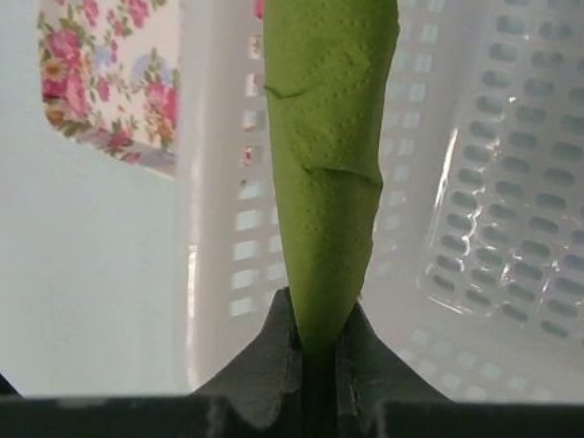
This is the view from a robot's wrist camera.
Looking at this photo, what's the depth of the rolled paper napkin at 328,117? (in cm) 9 centimetres
Report the depth difference of point 64,90 with respect to point 243,62. (in cm) 25 centimetres
For this image, determine the depth of point 200,57. (in cm) 14 centimetres
What is the depth value of point 242,271? (in cm) 18 centimetres
Work out how far point 581,39 is from the camera's viewpoint. (in cm) 17 centimetres
Would point 457,352 be more than 30 centimetres from the camera in this shot? no
